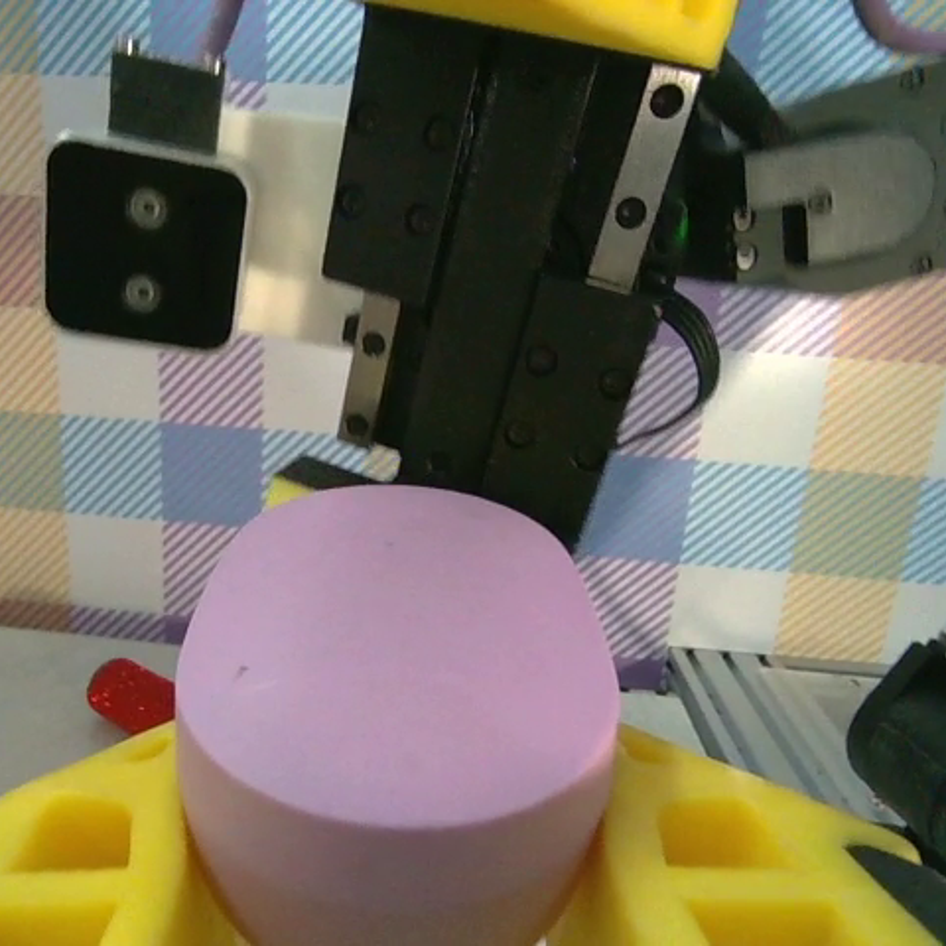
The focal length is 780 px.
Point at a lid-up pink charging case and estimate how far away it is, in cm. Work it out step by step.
Pixel: (397, 688)
Edges: (178, 716), (617, 716)
Size in the image = 617 - 178 = 439 px
True size ≈ 3.5 cm
Distance = focal length * true size / size in the image = 780 * 3.5 / 439 = 6.2 cm
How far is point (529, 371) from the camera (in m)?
0.153
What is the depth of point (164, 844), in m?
0.062
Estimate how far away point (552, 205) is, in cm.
14.5
